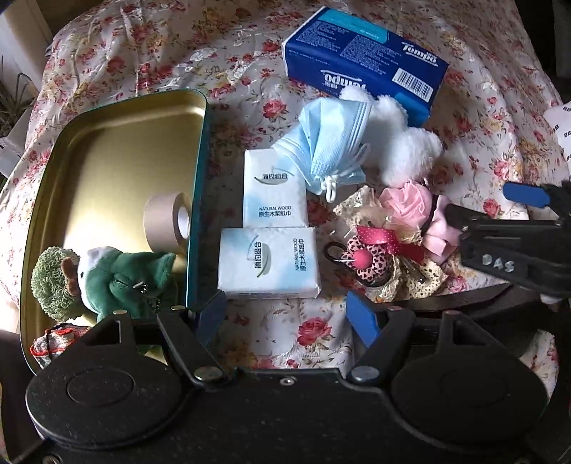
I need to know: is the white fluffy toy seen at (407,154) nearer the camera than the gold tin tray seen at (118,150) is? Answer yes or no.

Yes.

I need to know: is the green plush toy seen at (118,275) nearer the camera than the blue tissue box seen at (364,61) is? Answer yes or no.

Yes.

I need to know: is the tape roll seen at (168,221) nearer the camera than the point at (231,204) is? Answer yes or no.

Yes.

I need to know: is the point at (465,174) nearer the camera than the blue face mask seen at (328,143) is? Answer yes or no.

No.

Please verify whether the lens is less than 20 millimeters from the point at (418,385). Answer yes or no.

No.

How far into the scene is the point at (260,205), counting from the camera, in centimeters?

21.2

